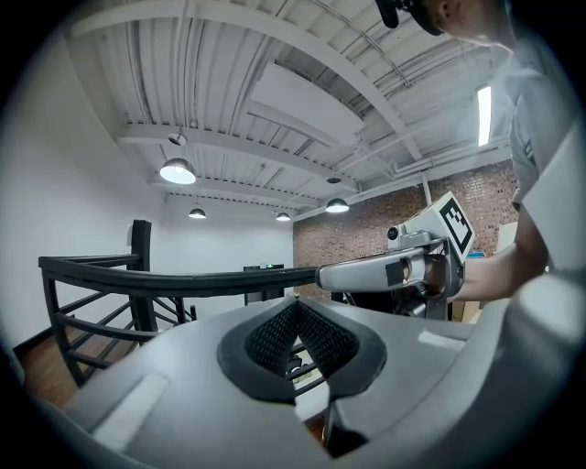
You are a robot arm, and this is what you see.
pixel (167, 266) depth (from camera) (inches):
153.4
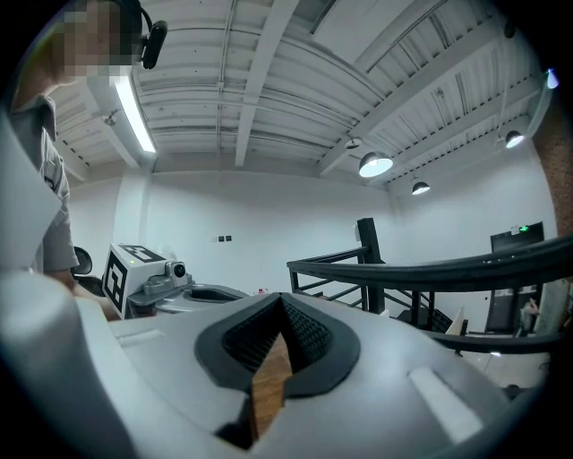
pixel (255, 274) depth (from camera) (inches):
88.6
